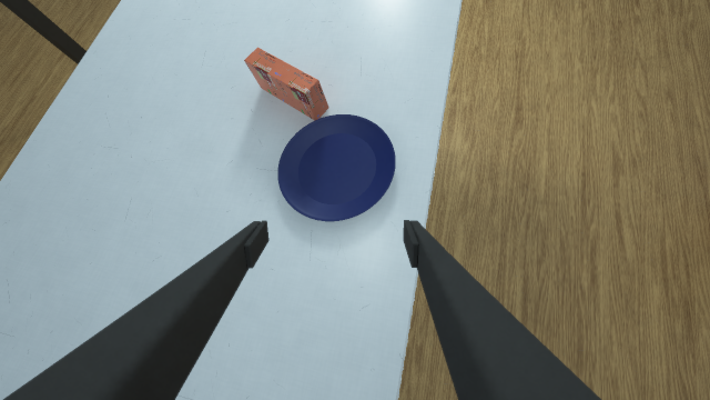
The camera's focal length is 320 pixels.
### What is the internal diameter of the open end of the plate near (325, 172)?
0.150 metres

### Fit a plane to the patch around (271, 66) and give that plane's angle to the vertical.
90 degrees

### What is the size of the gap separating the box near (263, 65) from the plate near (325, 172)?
0.006 metres

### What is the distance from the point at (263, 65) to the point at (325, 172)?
0.170 metres

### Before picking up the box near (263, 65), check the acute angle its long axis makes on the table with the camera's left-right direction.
39 degrees

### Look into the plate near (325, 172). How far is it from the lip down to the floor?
0.008 metres

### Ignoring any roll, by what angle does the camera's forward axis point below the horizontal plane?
66 degrees

